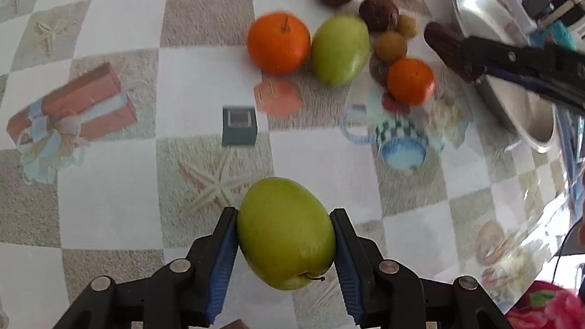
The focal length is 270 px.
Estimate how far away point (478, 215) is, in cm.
18.0
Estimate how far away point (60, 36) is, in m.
0.140
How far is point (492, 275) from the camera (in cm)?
16.4
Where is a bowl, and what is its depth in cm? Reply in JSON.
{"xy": [510, 97], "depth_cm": 24.7}
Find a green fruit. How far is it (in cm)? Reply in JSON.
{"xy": [341, 42], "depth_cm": 15.0}
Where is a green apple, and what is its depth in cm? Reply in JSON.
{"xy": [284, 229], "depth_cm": 9.1}
